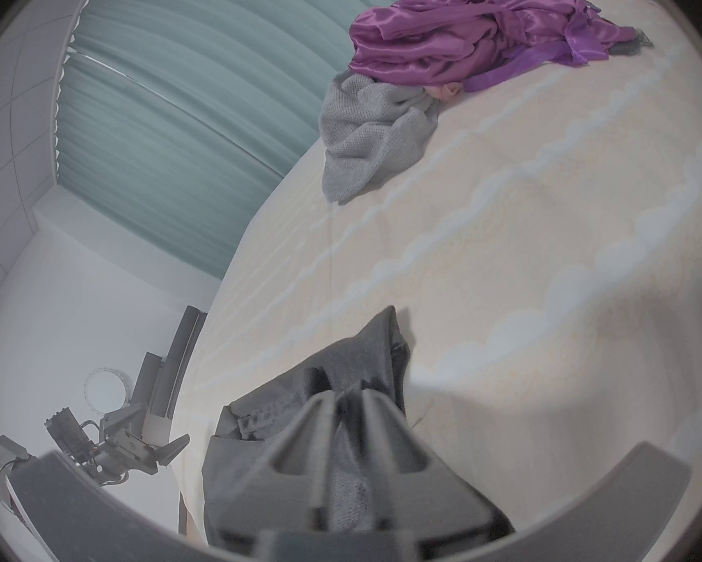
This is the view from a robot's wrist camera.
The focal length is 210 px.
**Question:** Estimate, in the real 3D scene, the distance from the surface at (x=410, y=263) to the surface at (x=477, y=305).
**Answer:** I get 0.053 m.

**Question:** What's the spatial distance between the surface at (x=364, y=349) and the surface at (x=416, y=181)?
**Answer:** ~0.146 m

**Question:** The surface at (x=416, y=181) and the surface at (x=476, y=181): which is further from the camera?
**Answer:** The more distant is the surface at (x=416, y=181).

